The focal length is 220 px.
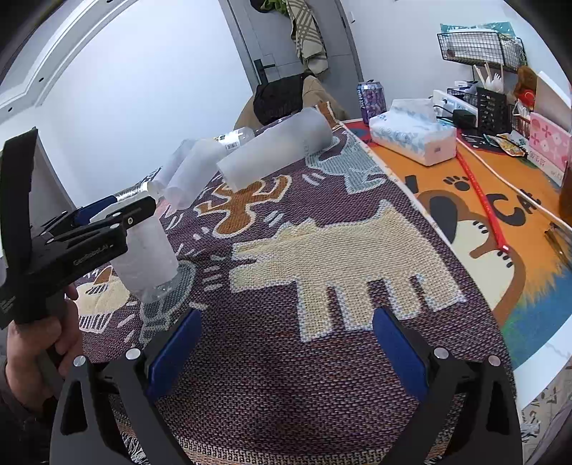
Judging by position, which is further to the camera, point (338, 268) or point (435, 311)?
point (338, 268)

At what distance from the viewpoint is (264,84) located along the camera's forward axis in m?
0.918

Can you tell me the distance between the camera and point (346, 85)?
1390 mm

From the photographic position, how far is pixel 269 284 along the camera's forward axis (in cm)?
18.6

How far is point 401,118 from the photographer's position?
28.2cm

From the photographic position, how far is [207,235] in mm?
272

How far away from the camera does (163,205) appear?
0.415 meters

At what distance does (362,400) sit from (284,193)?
254 mm

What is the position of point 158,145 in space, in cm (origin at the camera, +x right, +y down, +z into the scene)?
(-117.5, -91.7, 162.8)

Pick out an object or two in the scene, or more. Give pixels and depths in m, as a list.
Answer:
- patterned purple cloth (322, 376): 0.120 m

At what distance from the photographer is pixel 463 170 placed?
0.780 feet

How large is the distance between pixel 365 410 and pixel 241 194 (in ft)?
1.019

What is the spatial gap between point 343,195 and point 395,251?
0.109m

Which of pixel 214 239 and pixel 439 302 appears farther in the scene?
pixel 214 239

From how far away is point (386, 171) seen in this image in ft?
0.866

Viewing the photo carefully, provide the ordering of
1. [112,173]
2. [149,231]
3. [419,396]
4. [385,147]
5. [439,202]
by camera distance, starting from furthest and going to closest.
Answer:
1. [112,173]
2. [385,147]
3. [439,202]
4. [149,231]
5. [419,396]

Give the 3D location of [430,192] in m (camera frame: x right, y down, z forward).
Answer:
(0.180, -0.065, 0.224)

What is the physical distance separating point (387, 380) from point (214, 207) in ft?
1.024
